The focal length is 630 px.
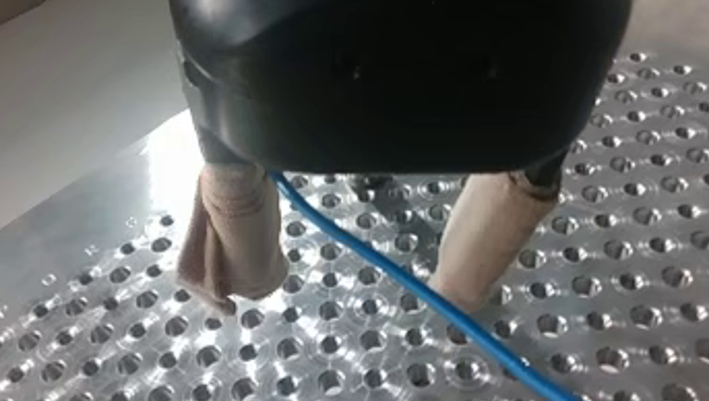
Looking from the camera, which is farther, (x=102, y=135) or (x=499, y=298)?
(x=102, y=135)

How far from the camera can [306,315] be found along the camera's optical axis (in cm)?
21.8

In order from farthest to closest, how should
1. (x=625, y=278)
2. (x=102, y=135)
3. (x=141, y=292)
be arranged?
(x=102, y=135)
(x=141, y=292)
(x=625, y=278)

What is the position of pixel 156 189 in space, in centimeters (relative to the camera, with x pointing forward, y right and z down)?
(28.1, -8.9, -0.5)

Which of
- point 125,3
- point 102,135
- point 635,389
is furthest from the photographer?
point 125,3

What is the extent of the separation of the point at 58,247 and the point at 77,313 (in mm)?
42

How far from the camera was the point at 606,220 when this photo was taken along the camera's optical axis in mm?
231

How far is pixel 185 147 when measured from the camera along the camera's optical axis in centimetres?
30.0

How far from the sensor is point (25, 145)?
1625 millimetres

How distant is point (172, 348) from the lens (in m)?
0.21

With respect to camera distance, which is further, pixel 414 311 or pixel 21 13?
pixel 21 13

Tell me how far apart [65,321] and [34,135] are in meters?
1.62

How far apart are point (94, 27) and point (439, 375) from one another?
216.6 cm

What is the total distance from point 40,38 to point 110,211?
2.10 meters

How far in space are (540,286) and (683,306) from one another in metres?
0.04

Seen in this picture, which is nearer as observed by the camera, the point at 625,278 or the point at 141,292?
the point at 625,278

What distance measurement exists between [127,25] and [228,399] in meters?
2.08

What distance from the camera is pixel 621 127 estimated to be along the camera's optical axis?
0.27 meters

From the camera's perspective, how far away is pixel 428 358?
19.8 cm

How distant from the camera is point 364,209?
252mm

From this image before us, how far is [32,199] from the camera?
4.802 feet

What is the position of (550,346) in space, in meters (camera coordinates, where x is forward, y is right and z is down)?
(0.195, 0.061, 0.045)

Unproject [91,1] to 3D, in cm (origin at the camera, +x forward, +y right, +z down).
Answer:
(223.3, -92.7, -70.3)
